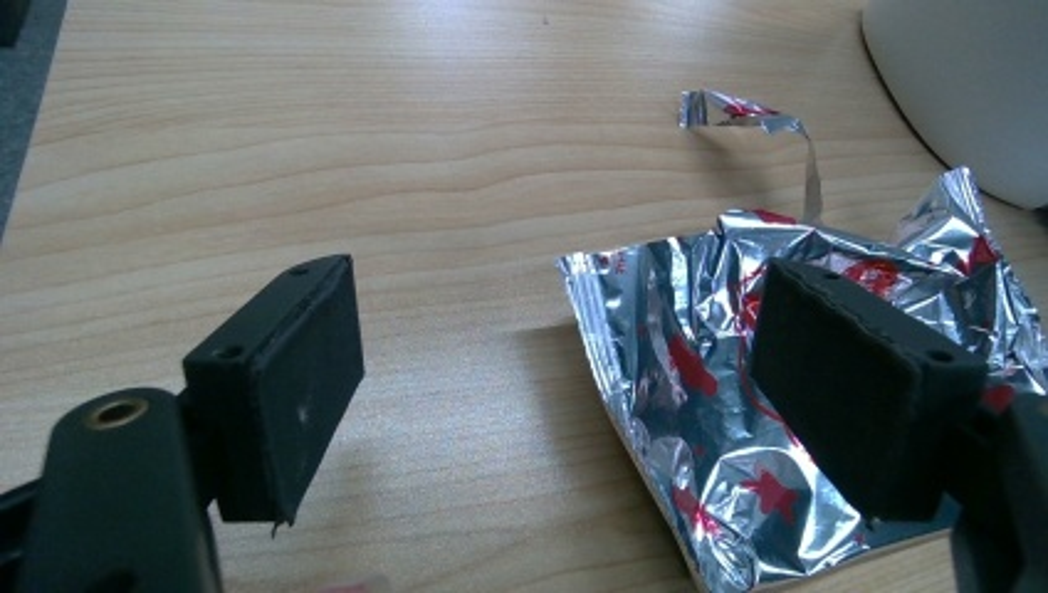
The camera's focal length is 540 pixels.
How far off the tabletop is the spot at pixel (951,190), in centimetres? approx. 3.9 cm
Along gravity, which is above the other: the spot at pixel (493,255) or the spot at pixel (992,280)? the spot at pixel (992,280)
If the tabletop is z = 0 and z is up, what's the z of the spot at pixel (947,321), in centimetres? approx. 2.0 cm
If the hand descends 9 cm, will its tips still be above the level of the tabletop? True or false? false
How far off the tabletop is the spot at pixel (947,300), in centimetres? approx. 2.4 cm
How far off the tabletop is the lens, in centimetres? approx. 13.7 cm
